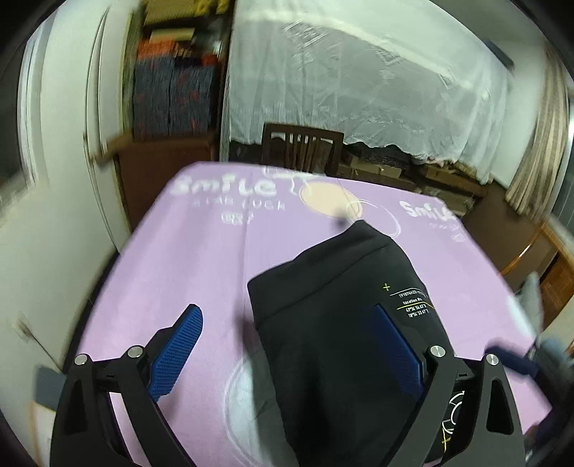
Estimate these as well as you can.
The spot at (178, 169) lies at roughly 1.031 metres from the camera.
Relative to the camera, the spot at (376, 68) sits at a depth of 0.767 metres.
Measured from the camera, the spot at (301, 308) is 0.187 metres away.
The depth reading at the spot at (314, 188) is 0.551 metres.
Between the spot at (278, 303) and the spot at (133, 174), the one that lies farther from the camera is the spot at (133, 174).
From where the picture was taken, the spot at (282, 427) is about 0.162 metres away.
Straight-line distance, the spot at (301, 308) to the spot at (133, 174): 1.299 metres.
